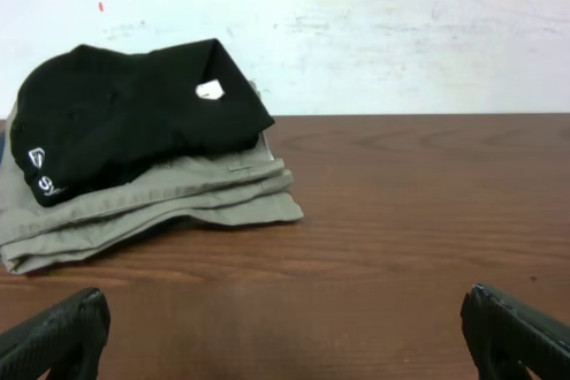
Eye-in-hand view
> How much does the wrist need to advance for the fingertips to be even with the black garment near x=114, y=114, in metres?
0.253 metres
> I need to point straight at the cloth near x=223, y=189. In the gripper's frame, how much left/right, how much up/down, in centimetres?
6.0 centimetres left, 9.9 centimetres down
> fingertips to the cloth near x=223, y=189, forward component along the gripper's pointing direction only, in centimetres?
24.3 centimetres
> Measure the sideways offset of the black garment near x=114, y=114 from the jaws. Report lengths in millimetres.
155 millimetres left
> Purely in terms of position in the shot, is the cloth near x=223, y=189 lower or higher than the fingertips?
higher
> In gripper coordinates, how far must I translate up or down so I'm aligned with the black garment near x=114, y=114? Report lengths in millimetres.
28 millimetres down
